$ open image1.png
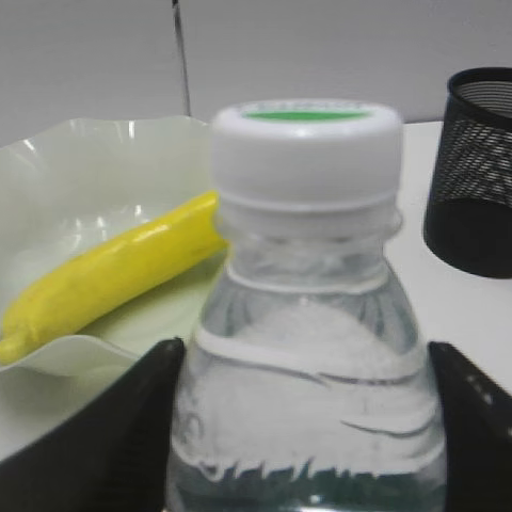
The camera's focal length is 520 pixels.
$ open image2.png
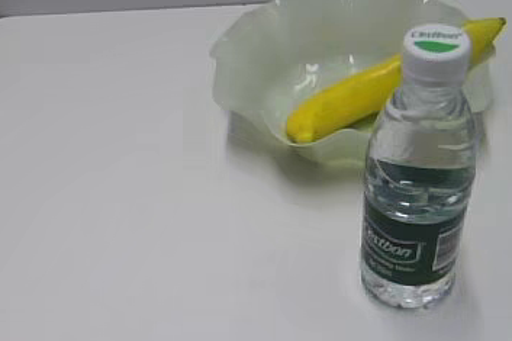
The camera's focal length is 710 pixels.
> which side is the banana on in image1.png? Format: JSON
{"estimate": "left"}
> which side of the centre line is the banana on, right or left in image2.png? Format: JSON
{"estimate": "right"}
